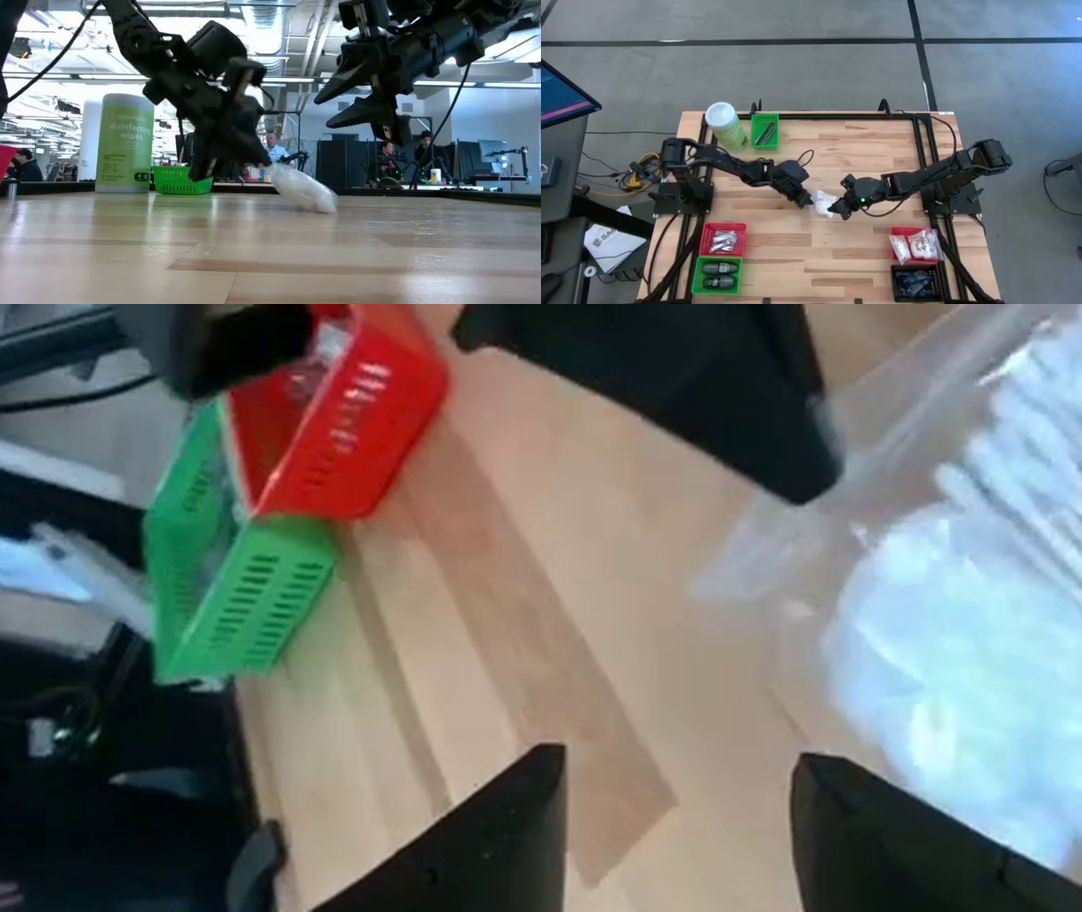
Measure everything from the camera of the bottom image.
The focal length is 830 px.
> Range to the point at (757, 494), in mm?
243 mm
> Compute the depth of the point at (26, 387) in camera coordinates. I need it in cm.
50.4 cm
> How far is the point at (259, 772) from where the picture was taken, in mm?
467 mm
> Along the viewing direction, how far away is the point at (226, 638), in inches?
17.6 in
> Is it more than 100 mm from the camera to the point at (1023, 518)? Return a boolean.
True
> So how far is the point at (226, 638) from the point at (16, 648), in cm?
106.7 cm
